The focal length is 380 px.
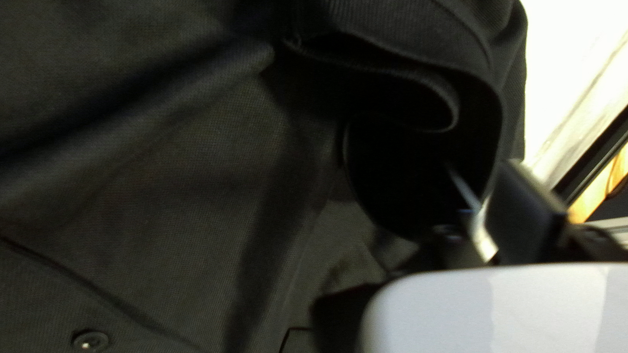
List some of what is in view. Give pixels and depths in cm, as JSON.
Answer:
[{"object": "button", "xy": [91, 341], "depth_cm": 14.1}]

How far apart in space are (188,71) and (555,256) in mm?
116

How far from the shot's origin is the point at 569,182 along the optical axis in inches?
13.06

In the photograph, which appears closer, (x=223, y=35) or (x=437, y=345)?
(x=437, y=345)

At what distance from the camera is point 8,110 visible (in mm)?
96

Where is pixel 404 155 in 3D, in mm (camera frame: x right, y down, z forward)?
(37, -9, 159)

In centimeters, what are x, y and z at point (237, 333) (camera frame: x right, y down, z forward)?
(-3.6, 7.6, 18.2)

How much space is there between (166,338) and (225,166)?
0.082m

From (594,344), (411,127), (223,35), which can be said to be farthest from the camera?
(411,127)

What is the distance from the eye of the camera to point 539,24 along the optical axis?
0.694ft

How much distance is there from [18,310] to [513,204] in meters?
0.161

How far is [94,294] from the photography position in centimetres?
13.3

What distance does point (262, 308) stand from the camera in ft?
0.591

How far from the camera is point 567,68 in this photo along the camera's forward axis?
0.817ft

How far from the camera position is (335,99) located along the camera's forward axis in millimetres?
153

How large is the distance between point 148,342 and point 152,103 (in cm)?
10.3

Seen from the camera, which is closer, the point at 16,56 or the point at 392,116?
the point at 16,56

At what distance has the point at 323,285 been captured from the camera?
203 mm
